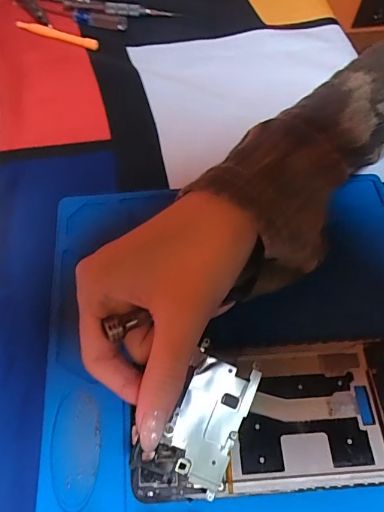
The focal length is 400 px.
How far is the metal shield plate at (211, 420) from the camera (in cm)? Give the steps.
Edge pixels: (253, 369), (207, 499)
True size across the line of sight ~ 6.5 cm
Size in the image = sqrt((253 - 207)**2 + (499 - 369)**2) = 138 px
Distance from the camera = focal length * true size / size in the image = 400 * 6.5 / 138 = 18.8 cm
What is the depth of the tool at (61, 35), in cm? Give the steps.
Edge pixels: (15, 22), (98, 46)
True size across the line of sight ~ 7.9 cm
Size in the image = sqrt((98 - 15)**2 + (46 - 22)**2) = 86 px
Distance from the camera = focal length * true size / size in the image = 400 * 7.9 / 86 = 36.7 cm
